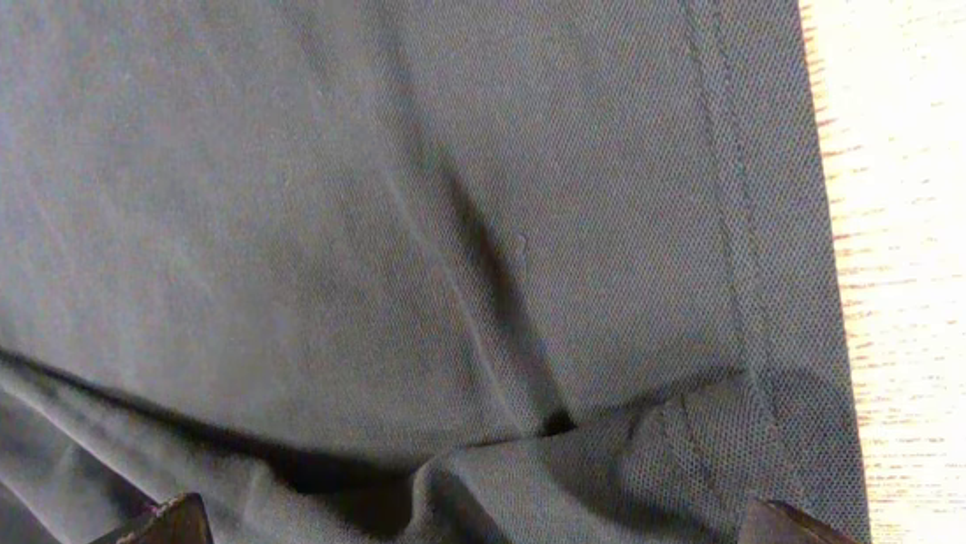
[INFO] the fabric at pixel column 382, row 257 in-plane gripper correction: Left 3 cm, up 2 cm.
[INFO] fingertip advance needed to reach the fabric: 8 cm.
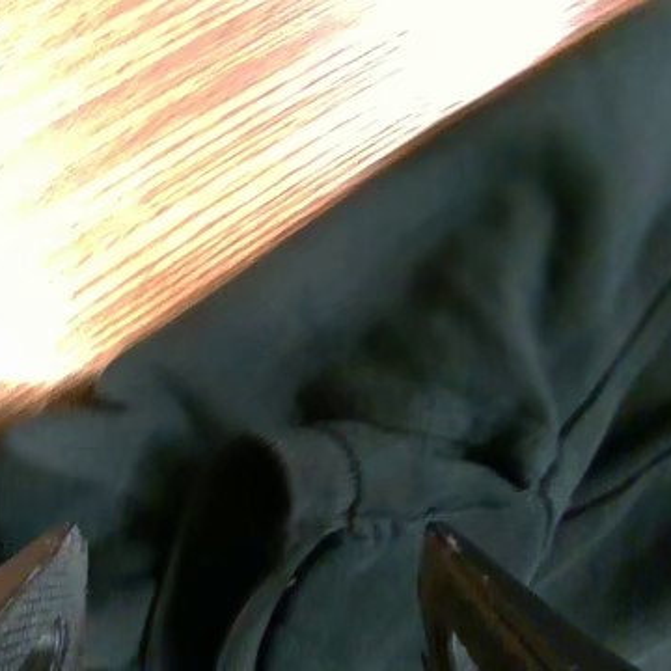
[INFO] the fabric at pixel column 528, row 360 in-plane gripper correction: Right 7 cm, up 0 cm.
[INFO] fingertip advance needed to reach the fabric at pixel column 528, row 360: 6 cm.
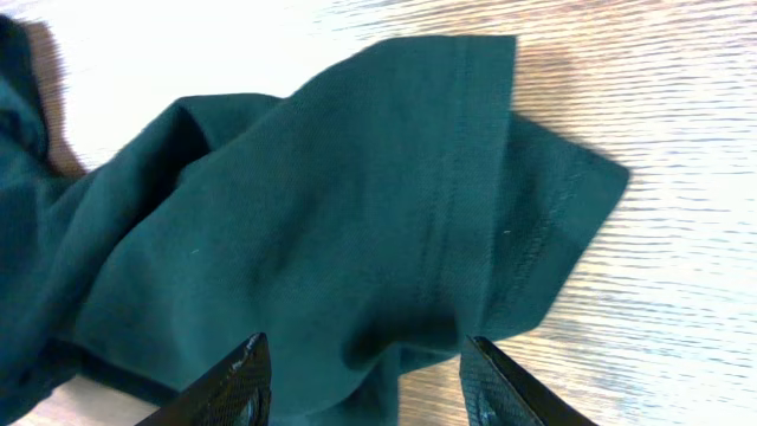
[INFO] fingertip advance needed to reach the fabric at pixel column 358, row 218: 5 cm.
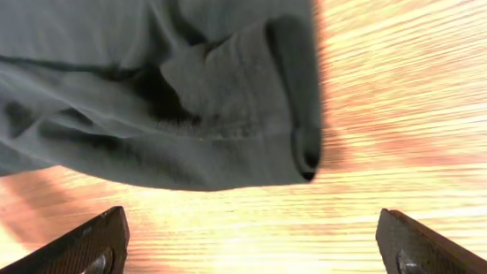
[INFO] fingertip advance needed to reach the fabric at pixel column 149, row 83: 10 cm.
